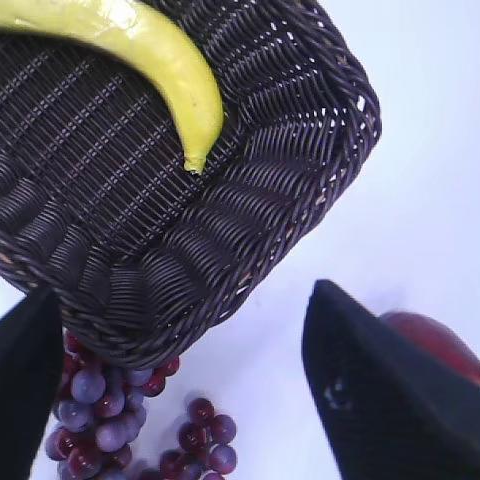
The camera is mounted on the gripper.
What move in the gripper's own frame would carry the fingertips to the banana at (126, 29)? I need it in metres. Tell me briefly.
Answer:
The fingertips need to go 0.030 m left, 0.057 m up and 0.199 m forward.
Are my fingertips within 0.1 m of the basket at (37, 145)?
Answer:
No
